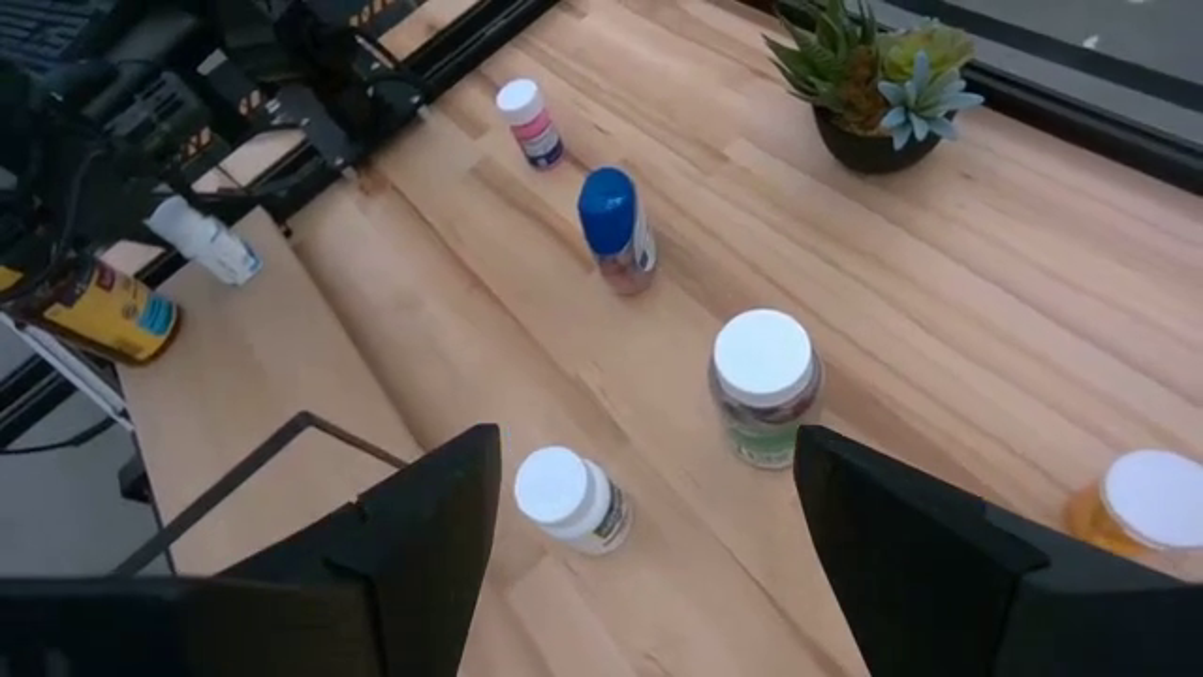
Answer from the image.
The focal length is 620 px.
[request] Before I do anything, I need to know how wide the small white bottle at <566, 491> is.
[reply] approx. 4.7cm
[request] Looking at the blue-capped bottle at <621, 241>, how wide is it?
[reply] approx. 4.6cm
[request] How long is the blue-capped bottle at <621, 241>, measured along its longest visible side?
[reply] approx. 10.0cm
